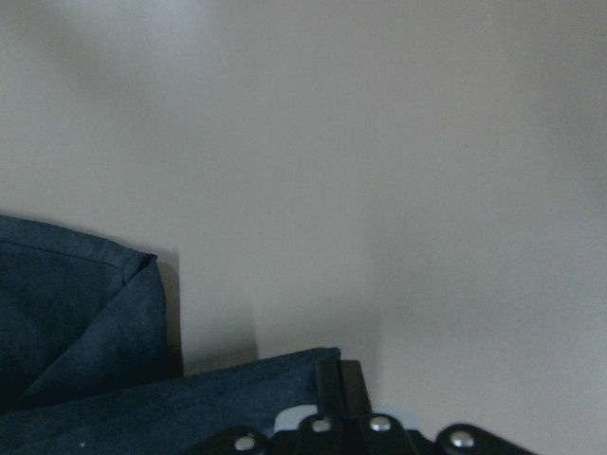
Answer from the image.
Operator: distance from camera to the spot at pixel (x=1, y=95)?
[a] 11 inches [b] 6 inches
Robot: a
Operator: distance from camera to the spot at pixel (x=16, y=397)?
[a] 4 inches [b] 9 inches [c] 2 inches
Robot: b
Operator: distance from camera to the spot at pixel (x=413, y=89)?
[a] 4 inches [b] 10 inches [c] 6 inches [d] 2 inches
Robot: b
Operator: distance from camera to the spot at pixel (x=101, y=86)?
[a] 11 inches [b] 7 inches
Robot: a
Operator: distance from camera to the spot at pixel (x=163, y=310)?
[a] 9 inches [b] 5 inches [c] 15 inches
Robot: a
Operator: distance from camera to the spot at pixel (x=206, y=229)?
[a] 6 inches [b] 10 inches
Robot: b
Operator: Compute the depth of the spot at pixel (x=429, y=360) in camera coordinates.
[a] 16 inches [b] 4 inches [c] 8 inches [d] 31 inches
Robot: c
